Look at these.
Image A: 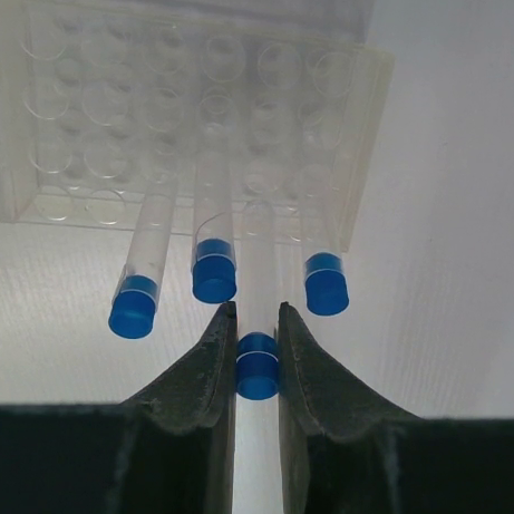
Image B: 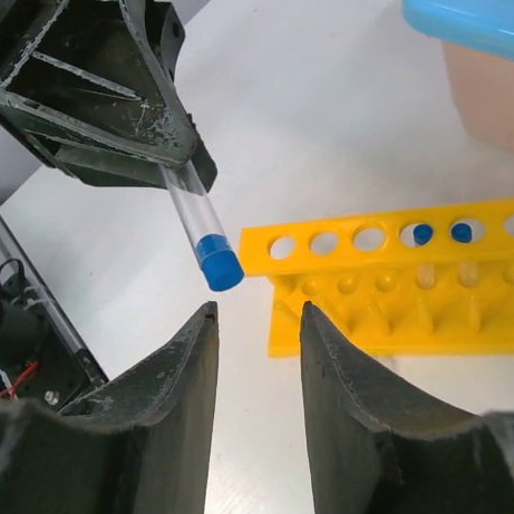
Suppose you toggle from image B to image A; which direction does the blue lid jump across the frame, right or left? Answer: left
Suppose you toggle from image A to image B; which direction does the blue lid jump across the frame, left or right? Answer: right
